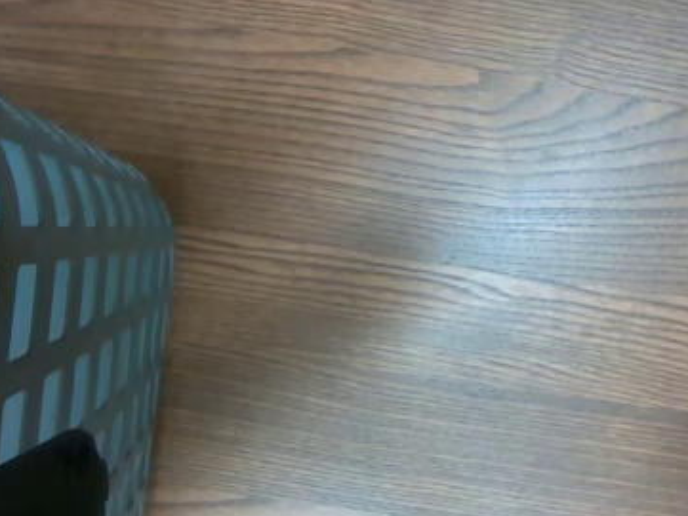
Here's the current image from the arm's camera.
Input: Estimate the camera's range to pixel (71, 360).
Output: approximately 8.7 inches
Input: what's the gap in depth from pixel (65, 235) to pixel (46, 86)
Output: approximately 7.4 inches
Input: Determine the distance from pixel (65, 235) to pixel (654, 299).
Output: approximately 13.1 inches
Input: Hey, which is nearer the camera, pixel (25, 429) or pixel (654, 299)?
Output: pixel (25, 429)
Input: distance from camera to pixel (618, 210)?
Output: approximately 14.6 inches
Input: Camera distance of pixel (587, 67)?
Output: approximately 14.4 inches
